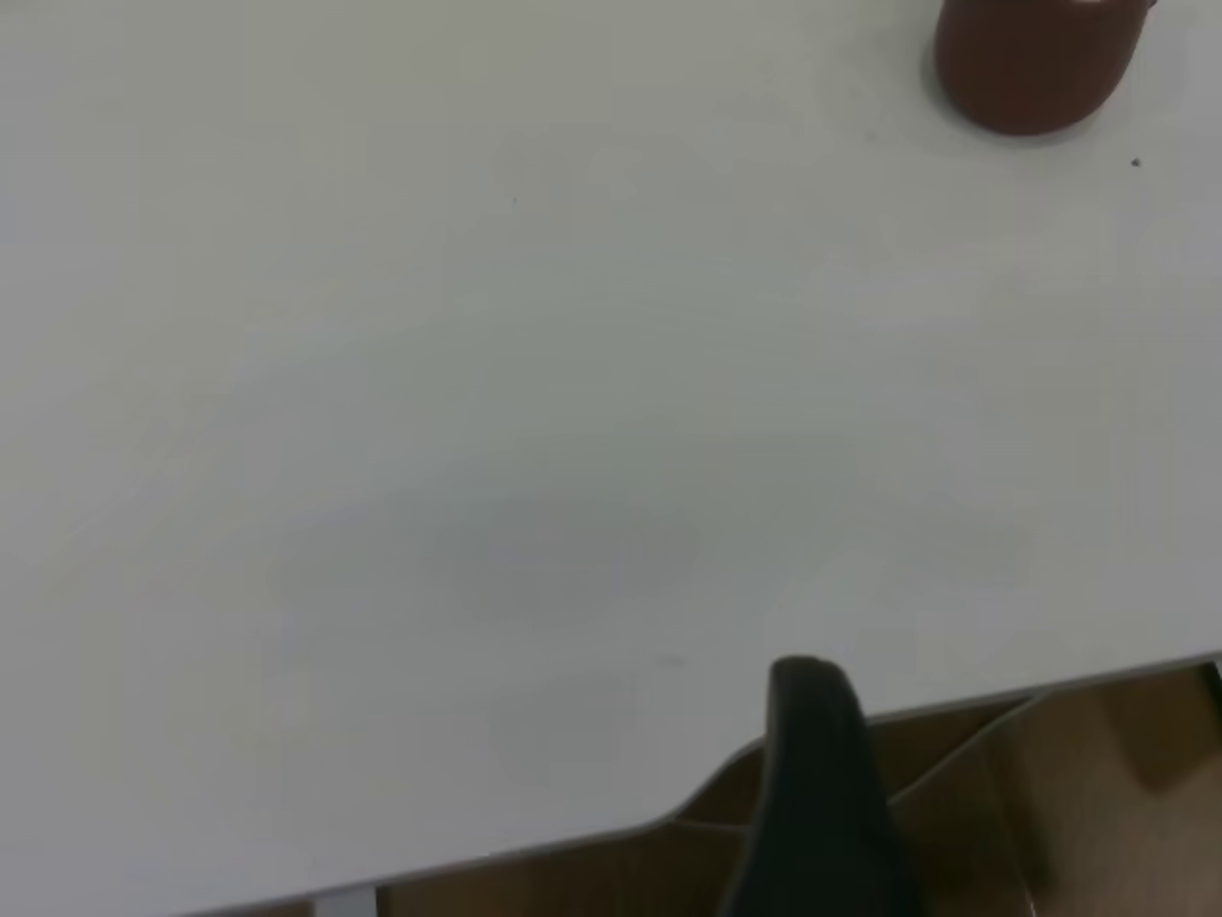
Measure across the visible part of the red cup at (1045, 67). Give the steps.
Physical size ≈ 8.7 cm
Endpoints: (936, 67), (1127, 67)
Size in the image = 1127 - 936 = 191 px
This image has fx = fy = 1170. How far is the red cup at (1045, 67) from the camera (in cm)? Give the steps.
Distance from the camera = focal length × physical size / size in the image = 1170 × 8.7 / 191 = 53.3 cm
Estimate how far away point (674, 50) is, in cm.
61.4
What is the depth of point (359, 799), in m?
0.446
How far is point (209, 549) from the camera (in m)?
0.489
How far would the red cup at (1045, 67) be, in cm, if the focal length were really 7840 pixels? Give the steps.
Distance from the camera = focal length × physical size / size in the image = 7840 × 8.7 / 191 = 357.1 cm
